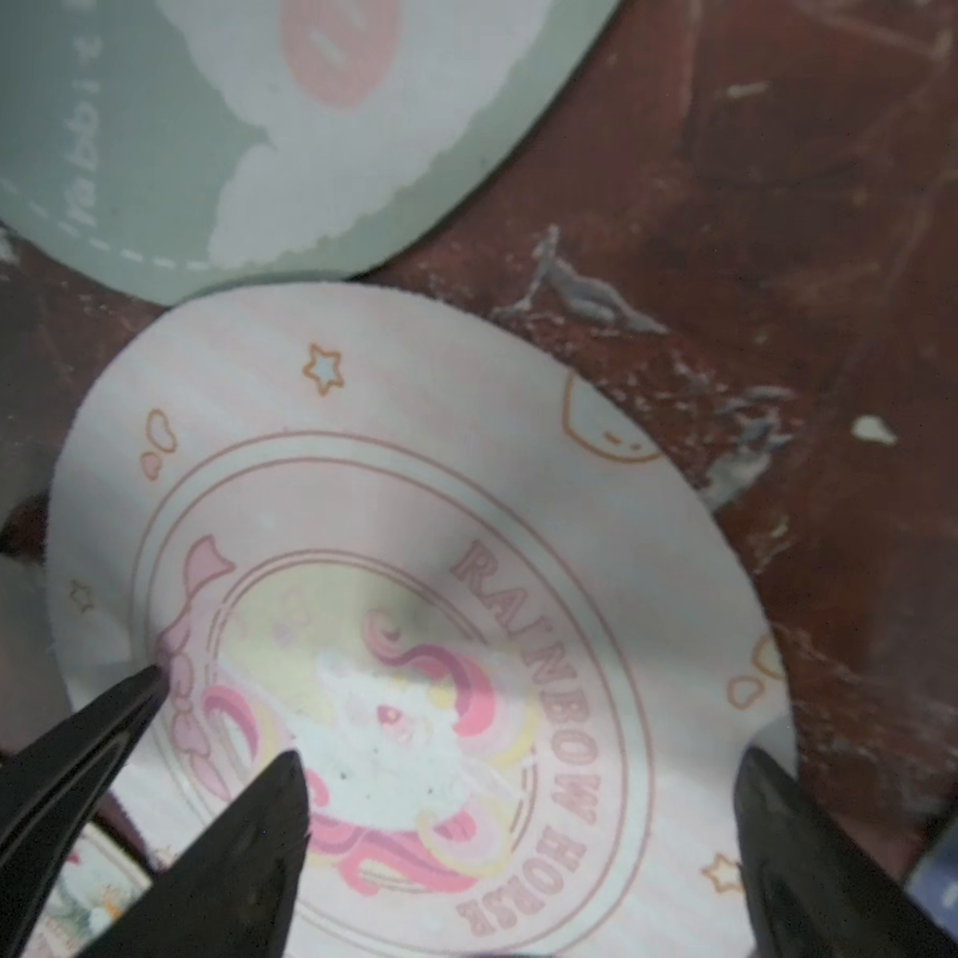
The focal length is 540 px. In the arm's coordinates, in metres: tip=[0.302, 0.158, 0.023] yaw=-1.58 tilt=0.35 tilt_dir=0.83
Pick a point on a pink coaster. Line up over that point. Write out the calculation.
Pink coaster: at (427, 580)
Where the gripper would land: (538, 724)
Offset right in the picture ≈ -0.022 m
Offset up in the picture ≈ 0.027 m
Picture right, in the arm's axes = (cos(yaw), sin(yaw)) = (cos(-1.58), sin(-1.58)) = (-0.009, -1.000)
Picture up, in the arm's axes = (-sin(yaw), cos(yaw)) = (1.000, -0.009)
Move = offset right * picture right + offset up * picture up = -0.022 * (-0.009, -1.000) + 0.027 * (1.000, -0.009) = (0.027, 0.022) m
New position = tip + move = (0.302, 0.158) + (0.027, 0.022) = (0.329, 0.180) m
Length of the move = sqrt(0.027^2 + 0.022^2) = 0.035 m
Lined up before the move (within 0.02 m)? 0.035 >= 0.02, so no
